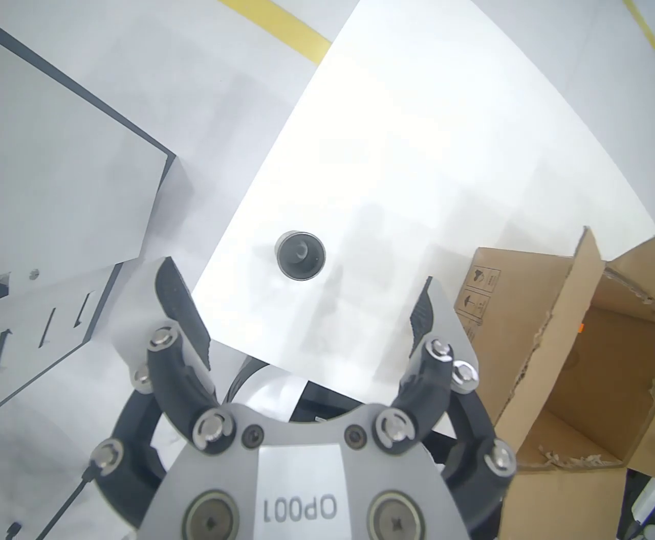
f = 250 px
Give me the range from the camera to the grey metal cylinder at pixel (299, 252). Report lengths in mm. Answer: About 257 mm
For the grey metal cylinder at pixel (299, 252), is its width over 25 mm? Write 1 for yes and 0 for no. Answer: 1
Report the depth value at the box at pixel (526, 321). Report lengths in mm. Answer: About 262 mm
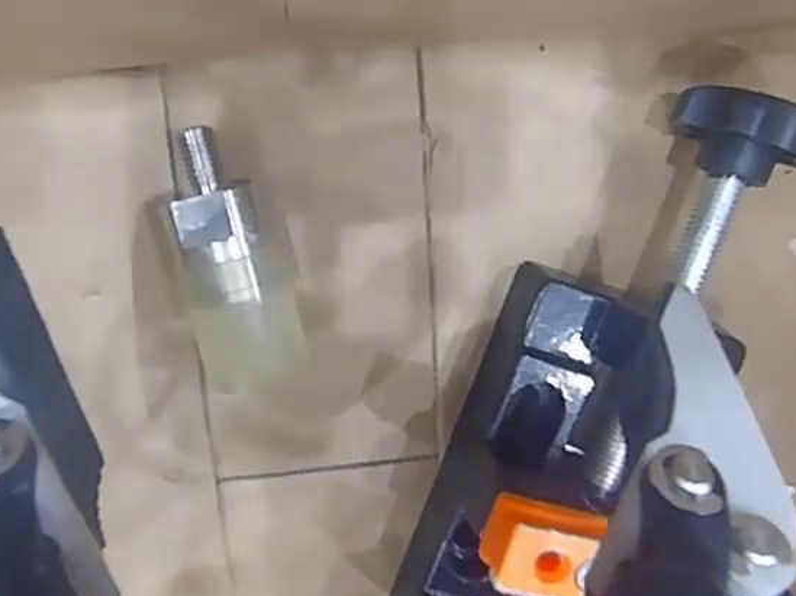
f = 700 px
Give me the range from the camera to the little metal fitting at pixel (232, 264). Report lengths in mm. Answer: About 157 mm
